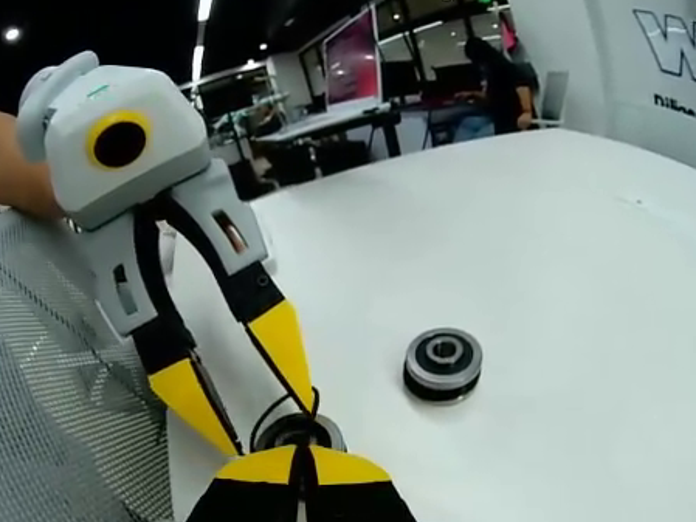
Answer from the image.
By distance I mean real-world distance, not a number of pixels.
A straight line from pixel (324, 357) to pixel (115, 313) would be 128 millimeters long.
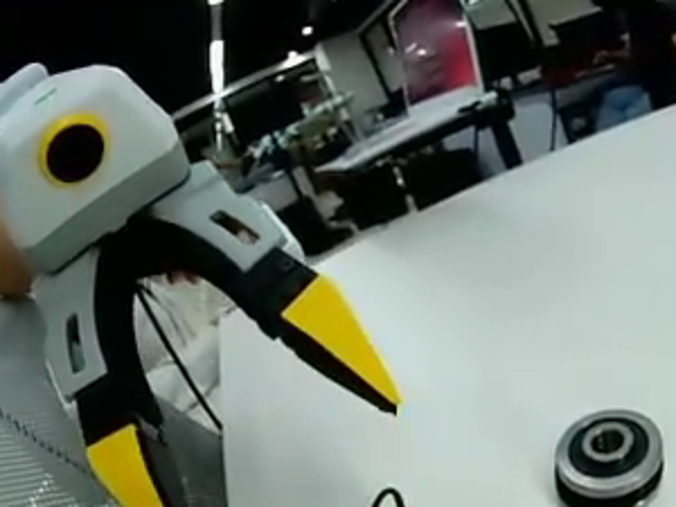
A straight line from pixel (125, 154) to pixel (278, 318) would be 88 millimeters long.
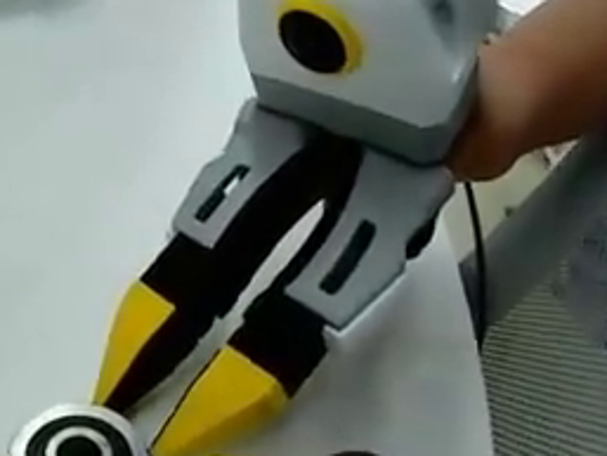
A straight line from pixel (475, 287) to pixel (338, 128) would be 184 millimeters long.
